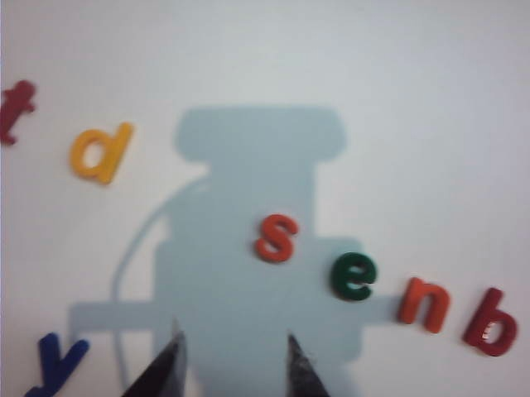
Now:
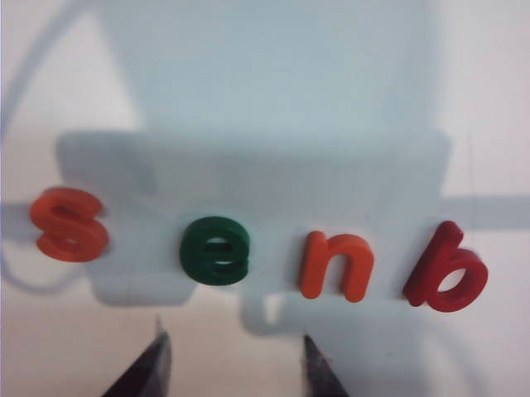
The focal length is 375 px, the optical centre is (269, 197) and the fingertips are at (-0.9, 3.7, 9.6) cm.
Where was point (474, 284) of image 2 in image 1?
[509, 335]
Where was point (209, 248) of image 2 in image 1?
[350, 274]
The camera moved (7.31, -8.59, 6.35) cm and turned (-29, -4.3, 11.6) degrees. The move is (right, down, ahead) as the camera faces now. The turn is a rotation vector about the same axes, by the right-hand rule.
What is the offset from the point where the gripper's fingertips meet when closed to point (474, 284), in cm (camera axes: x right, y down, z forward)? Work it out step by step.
Match in image 1: (509, 335)
Lens distortion: small
With the camera's turn undone = (509, 335) rotated by (29, 4.3, -11.6) degrees = (549, 87)
Shift in y = 87 - 284 = -197 px
Pixels from centre = 87 - 197 = -110 px
Depth = (focal length * move down - pixels from centre * move ahead) / shift = (375 * (-8.59) - (-110) * 6.35) / (-197) = (-3221.25 - (-698.5)) / (-197) = -2522.75 / (-197) = 12.8 cm
Right of the camera = (x - centre x) * depth / focal length = (474 - 269) * 12.8 / 375 = 7.0 cm
Down from the camera = (y - centre y) * depth / focal length = (284 - 197) * 12.8 / 375 = 3.0 cm
Offset = (right, down, depth) - fingertips = (7.0, 3.0, 12.8) - (-0.9, 3.7, 9.6) = (7.9, -0.7, 3.2) cm
Between the fingers? no
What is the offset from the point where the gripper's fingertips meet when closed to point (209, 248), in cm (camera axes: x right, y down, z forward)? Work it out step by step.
Match in image 1: (350, 274)
Lens distortion: small
With the camera's turn undone = (350, 274) rotated by (29, 4.3, -11.6) degrees = (379, 58)
Shift in y = 58 - 248 = -190 px
Pixels from centre = 58 - 197 = -139 px
Depth = (focal length * move down - pixels from centre * move ahead) / shift = (375 * (-8.59) - (-139) * 6.35) / (-190) = (-3221.25 - (-882.65)) / (-190) = -2338.6 / (-190) = 12.3 cm
Right of the camera = (x - centre x) * depth / focal length = (209 - 269) * 12.3 / 375 = -2.0 cm
Down from the camera = (y - centre y) * depth / focal length = (248 - 197) * 12.3 / 375 = 1.7 cm
Offset = (right, down, depth) - fingertips = (-2.0, 1.7, 12.3) - (-0.9, 3.7, 9.6) = (-1.1, -2.0, 2.7) cm
Between the fingers? no
